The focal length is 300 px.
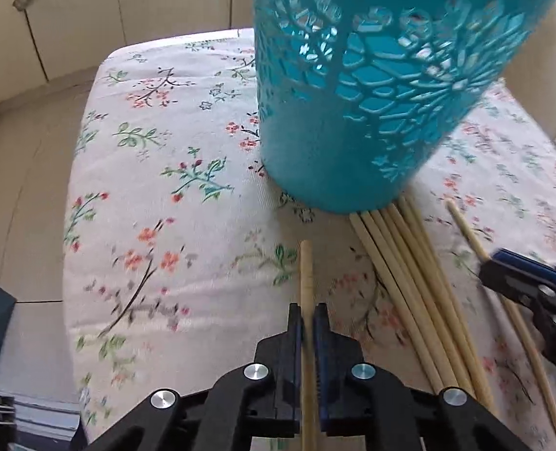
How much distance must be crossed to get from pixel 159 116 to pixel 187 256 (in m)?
0.115

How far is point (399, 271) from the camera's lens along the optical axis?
0.153 metres

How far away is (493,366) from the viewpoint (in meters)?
0.126

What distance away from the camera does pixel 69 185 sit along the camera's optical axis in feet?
0.540

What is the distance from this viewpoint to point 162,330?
12.7 centimetres

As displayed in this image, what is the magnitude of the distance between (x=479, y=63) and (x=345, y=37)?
48 mm

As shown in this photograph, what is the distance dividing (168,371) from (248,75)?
0.736ft

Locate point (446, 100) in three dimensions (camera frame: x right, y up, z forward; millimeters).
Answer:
(62, 48, 93)

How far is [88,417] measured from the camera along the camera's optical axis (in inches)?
3.90

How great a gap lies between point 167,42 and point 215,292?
0.869ft

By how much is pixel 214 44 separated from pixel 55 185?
69.7cm

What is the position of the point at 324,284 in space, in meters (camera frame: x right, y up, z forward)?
(0.023, -0.030, 0.148)

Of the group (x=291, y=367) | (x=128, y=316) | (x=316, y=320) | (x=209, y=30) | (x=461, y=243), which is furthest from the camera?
(x=209, y=30)

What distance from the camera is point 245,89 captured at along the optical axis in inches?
8.69

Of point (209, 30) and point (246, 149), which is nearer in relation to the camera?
point (246, 149)

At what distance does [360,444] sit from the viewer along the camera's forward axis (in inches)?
4.18

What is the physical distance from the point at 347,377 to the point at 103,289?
0.409 ft

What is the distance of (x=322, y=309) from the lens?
0.114 meters

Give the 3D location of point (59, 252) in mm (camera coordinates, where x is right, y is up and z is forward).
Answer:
(-526, -58, 577)

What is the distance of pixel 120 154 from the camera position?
6.97 inches

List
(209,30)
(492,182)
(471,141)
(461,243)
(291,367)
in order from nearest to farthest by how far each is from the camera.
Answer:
(291,367) < (461,243) < (492,182) < (471,141) < (209,30)

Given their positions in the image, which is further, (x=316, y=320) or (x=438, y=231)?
(x=438, y=231)

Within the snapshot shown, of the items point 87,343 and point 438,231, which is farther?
point 438,231
